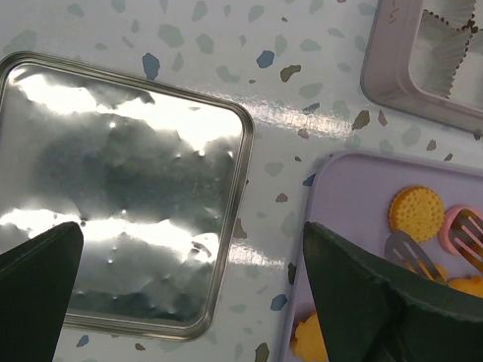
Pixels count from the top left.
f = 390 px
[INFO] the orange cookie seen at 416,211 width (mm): 47
